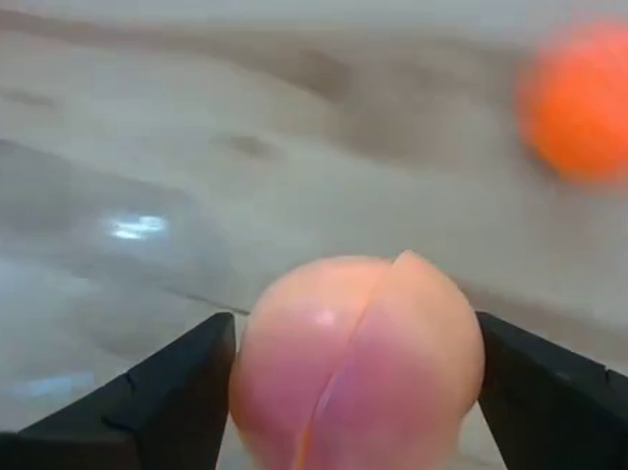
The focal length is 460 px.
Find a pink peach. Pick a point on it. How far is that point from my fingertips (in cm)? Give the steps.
Where the fingertips would meet: at (365, 333), depth ≈ 10.9 cm
Pink peach: at (360, 367), depth ≈ 8.2 cm
Forward = object depth - fingertip depth = 8.2 - 10.9 = -2.7 cm
Right of the fingertips ≈ -0.3 cm
Down from the fingertips ≈ 0.2 cm
Total distance = sqrt(forward^2 + right^2 + down^2) = sqrt((-2.7)^2 + (-0.3)^2 + 0.2^2) = 2.7 cm
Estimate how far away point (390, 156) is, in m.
0.21
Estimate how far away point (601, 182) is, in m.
0.19
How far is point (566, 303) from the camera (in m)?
0.19
